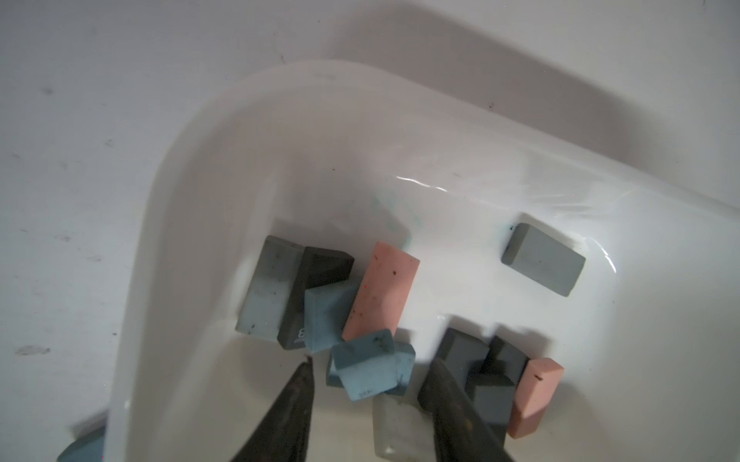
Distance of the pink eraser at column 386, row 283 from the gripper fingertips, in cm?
Something like 3.6 cm.
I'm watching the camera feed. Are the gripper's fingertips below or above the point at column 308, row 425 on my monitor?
The gripper's fingertips appear above the point at column 308, row 425 in the picture.
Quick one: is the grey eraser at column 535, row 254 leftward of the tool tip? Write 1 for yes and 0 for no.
0
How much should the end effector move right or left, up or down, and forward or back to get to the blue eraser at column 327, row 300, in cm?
1.8 cm left, 0.8 cm up and 2.6 cm forward.
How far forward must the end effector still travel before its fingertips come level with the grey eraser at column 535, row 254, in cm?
6.0 cm forward.
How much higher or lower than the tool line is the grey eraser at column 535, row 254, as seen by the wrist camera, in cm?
0.9 cm up relative to the gripper axis.
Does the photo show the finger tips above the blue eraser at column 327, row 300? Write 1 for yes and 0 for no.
0.
